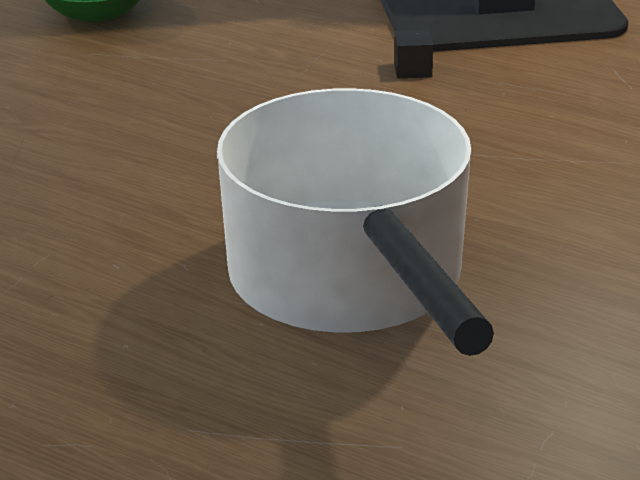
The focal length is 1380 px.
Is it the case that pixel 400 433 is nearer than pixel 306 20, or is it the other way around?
pixel 400 433

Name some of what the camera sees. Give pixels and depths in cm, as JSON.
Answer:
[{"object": "cube", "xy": [413, 54], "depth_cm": 121.0}]

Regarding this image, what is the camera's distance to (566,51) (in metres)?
1.264

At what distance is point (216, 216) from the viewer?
1.030 meters

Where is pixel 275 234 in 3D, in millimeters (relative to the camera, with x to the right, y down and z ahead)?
(-28, -4, 878)

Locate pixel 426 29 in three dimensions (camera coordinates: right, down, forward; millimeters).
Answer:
(99, -197, 1285)

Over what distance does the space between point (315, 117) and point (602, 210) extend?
0.227m

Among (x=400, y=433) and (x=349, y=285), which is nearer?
(x=400, y=433)

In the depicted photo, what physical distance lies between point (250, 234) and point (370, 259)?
81mm

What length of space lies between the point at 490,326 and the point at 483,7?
66.0 cm

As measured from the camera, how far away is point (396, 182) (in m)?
1.020

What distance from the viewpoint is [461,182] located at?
0.896 meters

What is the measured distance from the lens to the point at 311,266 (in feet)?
2.885

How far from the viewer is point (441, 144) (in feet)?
3.186

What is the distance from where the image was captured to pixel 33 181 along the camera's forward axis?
1078 mm

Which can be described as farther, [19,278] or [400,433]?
[19,278]

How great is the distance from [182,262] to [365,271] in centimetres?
16.1

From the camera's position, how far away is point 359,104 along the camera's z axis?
3.272 ft
